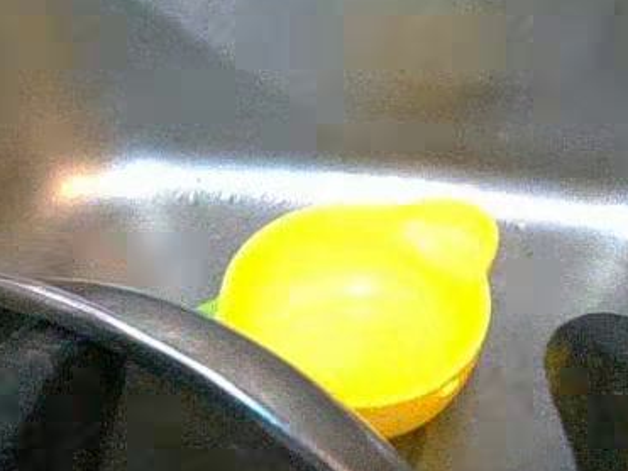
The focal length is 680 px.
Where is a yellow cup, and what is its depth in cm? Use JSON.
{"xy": [358, 305], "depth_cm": 27.8}
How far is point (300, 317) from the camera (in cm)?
27.8
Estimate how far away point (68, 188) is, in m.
0.360
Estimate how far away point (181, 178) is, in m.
0.365
